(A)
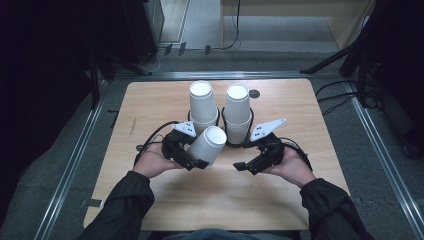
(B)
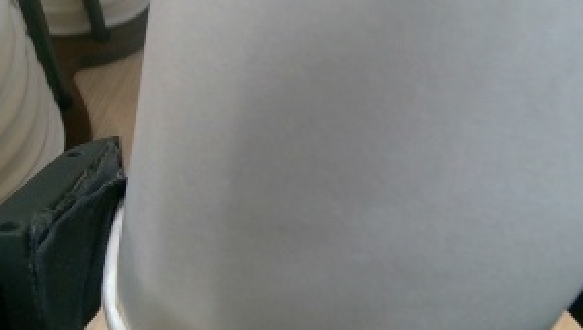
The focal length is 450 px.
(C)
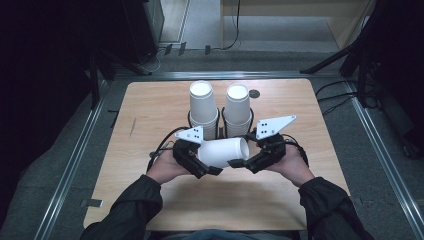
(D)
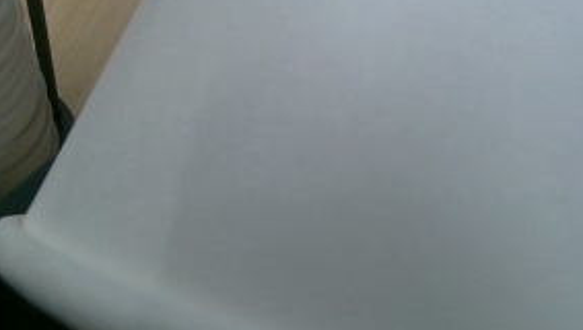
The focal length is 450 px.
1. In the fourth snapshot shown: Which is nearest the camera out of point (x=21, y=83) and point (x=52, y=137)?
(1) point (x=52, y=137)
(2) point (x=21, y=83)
(2)
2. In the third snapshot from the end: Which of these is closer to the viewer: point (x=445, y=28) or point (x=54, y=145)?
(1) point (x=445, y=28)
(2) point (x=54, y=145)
(1)
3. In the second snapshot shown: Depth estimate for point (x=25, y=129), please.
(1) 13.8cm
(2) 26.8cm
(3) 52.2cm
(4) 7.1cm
(1)
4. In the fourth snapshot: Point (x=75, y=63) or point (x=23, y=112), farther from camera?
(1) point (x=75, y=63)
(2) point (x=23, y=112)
(1)
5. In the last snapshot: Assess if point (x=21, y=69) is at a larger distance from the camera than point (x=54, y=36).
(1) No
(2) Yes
(1)
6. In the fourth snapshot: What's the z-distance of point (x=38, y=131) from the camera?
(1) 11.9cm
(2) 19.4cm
(2)
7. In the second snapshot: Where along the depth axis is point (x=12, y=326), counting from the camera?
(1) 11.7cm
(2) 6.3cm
(2)
